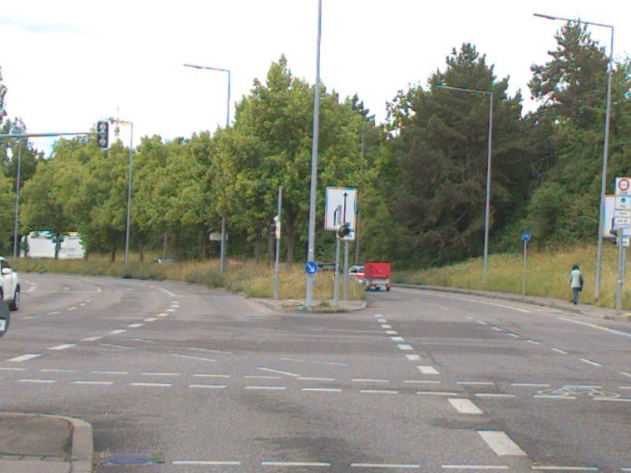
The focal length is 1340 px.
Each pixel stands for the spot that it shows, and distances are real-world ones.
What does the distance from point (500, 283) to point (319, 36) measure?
3531cm

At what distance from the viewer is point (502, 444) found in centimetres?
1127

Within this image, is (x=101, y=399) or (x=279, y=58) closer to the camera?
(x=101, y=399)

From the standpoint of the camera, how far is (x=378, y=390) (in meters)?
16.2

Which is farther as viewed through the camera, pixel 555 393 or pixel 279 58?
pixel 279 58

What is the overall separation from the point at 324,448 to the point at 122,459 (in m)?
1.68

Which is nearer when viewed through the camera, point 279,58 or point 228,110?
point 279,58

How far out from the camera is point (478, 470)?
984cm

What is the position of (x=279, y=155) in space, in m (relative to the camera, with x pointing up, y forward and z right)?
(3.57, 62.06, -1.64)

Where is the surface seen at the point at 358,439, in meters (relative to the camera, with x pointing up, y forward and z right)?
(-1.65, 11.43, 0.37)

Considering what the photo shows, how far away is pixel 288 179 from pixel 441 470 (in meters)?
51.3

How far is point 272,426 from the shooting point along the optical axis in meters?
12.2

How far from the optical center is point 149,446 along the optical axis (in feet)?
35.9

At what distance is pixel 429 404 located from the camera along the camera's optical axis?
14617 mm

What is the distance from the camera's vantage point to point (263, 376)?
59.2 ft

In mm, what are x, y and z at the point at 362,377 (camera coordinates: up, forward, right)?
(-1810, 18001, 642)

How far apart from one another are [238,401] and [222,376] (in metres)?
3.53

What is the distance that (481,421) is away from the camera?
1291 cm

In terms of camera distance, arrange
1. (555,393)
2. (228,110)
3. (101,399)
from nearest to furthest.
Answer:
(101,399), (555,393), (228,110)

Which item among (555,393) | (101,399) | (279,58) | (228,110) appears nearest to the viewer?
(101,399)

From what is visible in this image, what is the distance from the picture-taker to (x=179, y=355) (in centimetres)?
2198

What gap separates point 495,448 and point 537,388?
5726 mm

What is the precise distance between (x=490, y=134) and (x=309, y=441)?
69.3 metres
